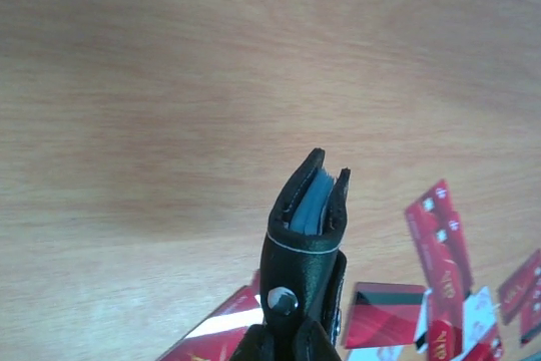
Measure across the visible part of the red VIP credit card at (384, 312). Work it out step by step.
Actual size: about 5.6 cm
Edge pixels: (383, 346), (386, 283)
Size in pixels = sqrt((386 - 383)^2 + (346 - 283)^2) = 63 px
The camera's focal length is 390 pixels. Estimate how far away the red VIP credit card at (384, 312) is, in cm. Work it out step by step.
Distance from the camera = focal length * actual size / size in pixels = 390 * 5.6 / 63 = 34.7 cm
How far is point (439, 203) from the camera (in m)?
0.341
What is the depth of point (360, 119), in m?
0.281
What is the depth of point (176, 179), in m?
0.222
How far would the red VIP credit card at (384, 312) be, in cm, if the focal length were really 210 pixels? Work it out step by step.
Distance from the camera = focal length * actual size / size in pixels = 210 * 5.6 / 63 = 18.7 cm
